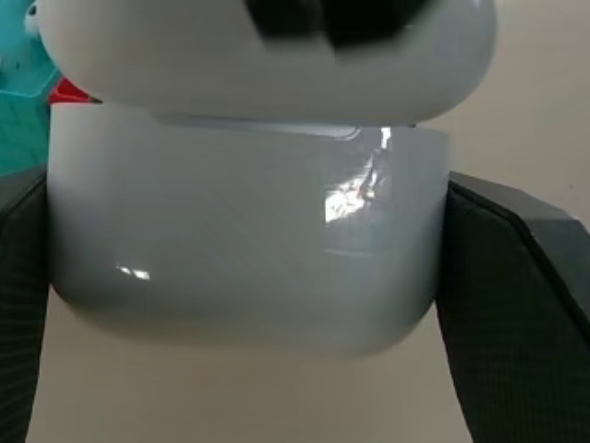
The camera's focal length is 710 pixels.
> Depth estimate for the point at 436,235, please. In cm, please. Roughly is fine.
9
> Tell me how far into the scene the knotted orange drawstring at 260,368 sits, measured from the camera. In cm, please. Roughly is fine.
knotted orange drawstring not visible
